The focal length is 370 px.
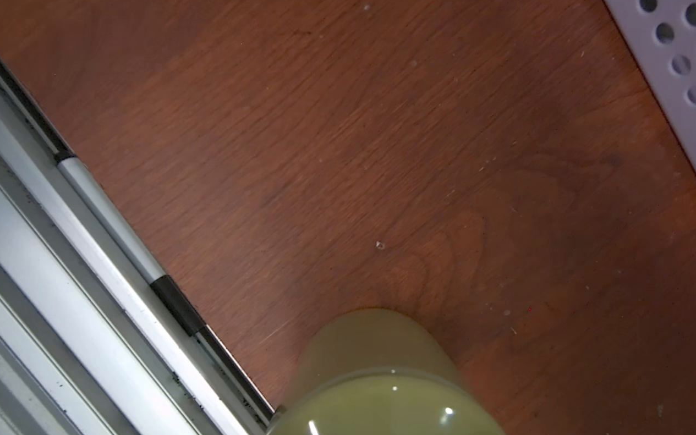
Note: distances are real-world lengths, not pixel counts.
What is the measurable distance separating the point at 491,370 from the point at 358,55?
0.509ft

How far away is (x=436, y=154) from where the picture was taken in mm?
177

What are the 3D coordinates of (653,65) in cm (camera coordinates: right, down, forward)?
(14.3, -6.6, 16.4)

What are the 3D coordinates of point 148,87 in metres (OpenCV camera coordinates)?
(-0.086, -0.052, 0.180)

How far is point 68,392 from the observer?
17.5cm

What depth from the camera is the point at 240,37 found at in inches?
7.08

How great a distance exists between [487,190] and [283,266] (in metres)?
0.104

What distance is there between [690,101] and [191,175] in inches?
8.99

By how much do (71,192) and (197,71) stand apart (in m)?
0.075

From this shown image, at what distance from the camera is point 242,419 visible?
0.173 meters

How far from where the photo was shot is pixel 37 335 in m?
0.176

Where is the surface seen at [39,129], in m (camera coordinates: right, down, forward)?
(-0.133, -0.034, 0.184)

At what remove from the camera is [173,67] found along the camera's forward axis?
0.592 feet

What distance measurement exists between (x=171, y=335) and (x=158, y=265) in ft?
0.101

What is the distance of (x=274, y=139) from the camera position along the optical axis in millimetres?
179

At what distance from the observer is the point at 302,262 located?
17.7 centimetres

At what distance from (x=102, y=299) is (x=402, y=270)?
0.442 feet

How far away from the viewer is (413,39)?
0.178m
